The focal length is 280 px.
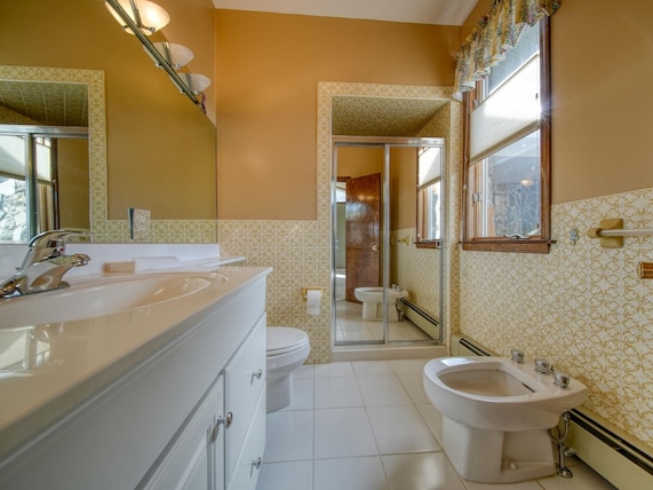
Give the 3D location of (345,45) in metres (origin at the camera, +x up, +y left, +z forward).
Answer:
(1.50, -0.15, 2.08)

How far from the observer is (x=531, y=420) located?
1.00 m

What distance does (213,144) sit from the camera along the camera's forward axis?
6.64ft

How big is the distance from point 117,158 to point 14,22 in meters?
0.44

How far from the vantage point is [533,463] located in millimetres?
1096

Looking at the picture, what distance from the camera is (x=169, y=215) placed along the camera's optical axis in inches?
60.9

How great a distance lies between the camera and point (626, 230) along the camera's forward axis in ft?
2.88

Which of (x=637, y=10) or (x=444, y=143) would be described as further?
(x=444, y=143)

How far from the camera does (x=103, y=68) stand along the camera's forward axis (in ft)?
3.40

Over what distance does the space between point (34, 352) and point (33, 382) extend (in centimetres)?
10

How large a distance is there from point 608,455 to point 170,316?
1.57 m

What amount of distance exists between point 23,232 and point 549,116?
201 centimetres

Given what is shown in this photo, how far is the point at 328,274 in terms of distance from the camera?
2098mm

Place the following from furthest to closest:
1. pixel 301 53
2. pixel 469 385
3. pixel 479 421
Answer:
pixel 301 53 > pixel 469 385 > pixel 479 421

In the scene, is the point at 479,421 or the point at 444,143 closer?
the point at 479,421

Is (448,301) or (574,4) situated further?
(448,301)

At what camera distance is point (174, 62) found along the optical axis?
1509mm

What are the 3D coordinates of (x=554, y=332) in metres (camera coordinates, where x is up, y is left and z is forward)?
(-0.41, -1.06, 1.26)

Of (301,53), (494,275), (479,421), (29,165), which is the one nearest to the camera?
(29,165)

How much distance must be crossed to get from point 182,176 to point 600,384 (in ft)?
7.25

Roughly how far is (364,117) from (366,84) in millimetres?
405

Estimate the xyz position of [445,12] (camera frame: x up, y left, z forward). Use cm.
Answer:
(170, -88, 200)

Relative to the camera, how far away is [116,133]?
1.11 metres
